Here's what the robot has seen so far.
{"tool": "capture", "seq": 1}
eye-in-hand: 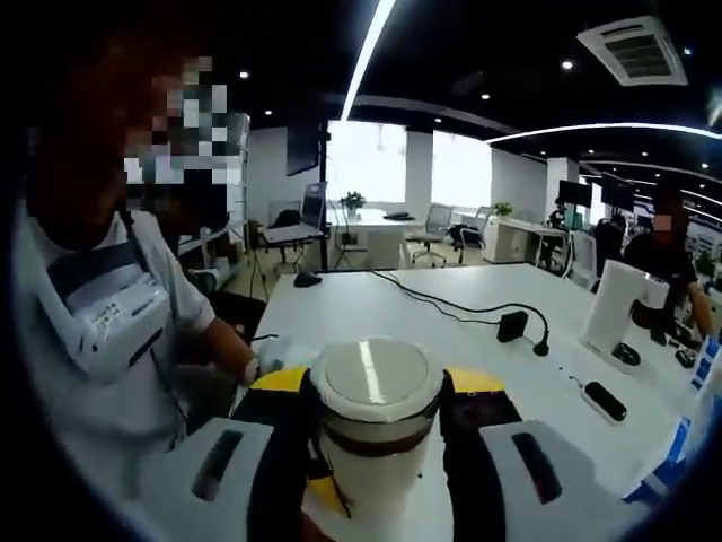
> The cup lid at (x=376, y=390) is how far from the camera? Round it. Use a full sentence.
The distance from the camera to the cup lid at (x=376, y=390) is 3 inches.
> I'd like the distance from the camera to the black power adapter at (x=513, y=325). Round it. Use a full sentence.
The camera is separated from the black power adapter at (x=513, y=325) by 18 inches.
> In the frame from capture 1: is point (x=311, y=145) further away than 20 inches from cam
yes
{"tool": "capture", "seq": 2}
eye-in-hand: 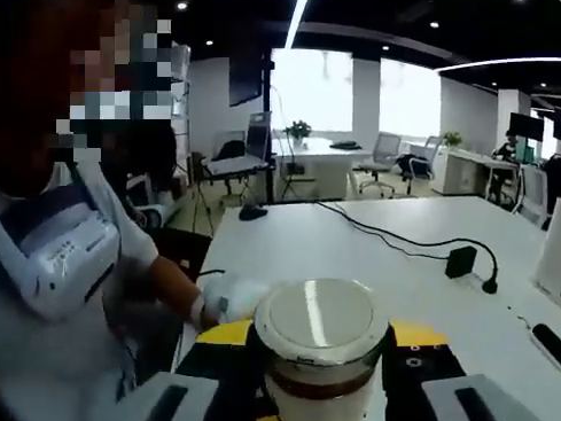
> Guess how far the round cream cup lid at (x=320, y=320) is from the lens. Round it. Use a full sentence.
The round cream cup lid at (x=320, y=320) appears at a camera distance of 4 inches.
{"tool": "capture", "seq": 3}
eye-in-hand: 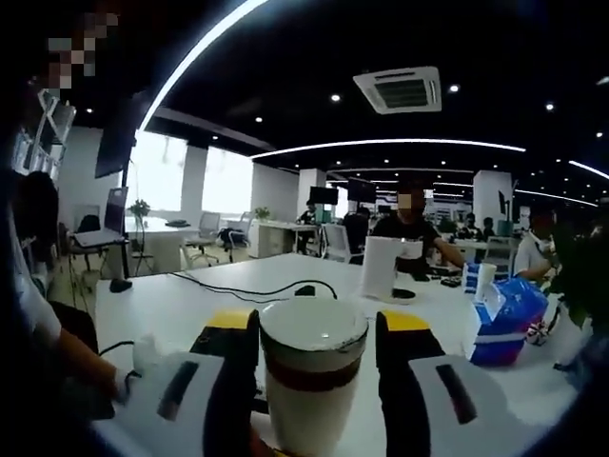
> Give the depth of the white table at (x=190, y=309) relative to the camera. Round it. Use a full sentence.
The white table at (x=190, y=309) has a depth from the camera of 17 inches.
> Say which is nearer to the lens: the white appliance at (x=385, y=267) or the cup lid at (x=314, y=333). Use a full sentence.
Of the two, the white appliance at (x=385, y=267) and the cup lid at (x=314, y=333), the one nearest the camera is the cup lid.
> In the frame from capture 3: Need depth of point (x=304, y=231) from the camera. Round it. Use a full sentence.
The camera is separated from point (x=304, y=231) by 176 inches.
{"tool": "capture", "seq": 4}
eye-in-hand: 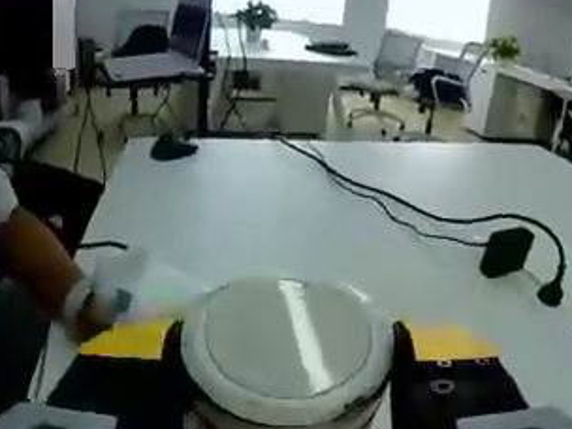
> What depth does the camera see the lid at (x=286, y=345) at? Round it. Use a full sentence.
From the viewpoint of this photo, the lid at (x=286, y=345) is 4 inches away.
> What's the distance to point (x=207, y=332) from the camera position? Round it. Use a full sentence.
The camera is separated from point (x=207, y=332) by 4 inches.
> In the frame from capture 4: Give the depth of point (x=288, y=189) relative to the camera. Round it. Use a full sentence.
Point (x=288, y=189) lies at roughly 27 inches from the camera.
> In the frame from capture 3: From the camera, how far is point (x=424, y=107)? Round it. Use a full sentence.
By my estimate, point (x=424, y=107) is 85 inches from the camera.
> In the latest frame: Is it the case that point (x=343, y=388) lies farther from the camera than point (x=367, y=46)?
no
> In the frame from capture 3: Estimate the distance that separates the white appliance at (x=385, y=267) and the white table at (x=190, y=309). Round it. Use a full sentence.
A straight line from the white appliance at (x=385, y=267) to the white table at (x=190, y=309) would be 25 inches long.
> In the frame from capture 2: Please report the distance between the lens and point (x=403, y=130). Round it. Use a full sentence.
The z-distance from the camera to point (x=403, y=130) is 187 inches.
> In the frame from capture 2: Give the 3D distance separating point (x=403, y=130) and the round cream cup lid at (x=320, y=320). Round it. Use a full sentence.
The estimated distance from the round cream cup lid at (x=320, y=320) to point (x=403, y=130) is 225 inches.
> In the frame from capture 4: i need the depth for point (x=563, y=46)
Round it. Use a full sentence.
In camera coordinates, point (x=563, y=46) has a depth of 186 inches.
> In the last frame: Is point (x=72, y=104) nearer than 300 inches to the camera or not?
yes
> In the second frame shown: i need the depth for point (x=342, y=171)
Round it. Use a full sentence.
The estimated depth of point (x=342, y=171) from the camera is 115 inches.
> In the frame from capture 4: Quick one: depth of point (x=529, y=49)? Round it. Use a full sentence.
Looking through the camera, point (x=529, y=49) is about 187 inches away.
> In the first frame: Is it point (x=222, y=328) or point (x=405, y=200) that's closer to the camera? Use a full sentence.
In the depth comparison of point (x=222, y=328) and point (x=405, y=200), the closer one is point (x=222, y=328).
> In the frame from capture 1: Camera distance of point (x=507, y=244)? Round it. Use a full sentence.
From the lens, point (x=507, y=244) is about 141 inches away.
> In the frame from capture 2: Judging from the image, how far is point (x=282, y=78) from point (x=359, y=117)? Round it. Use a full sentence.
From point (x=282, y=78) to point (x=359, y=117) it is 72 inches.
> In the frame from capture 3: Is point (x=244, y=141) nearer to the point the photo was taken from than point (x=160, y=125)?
no
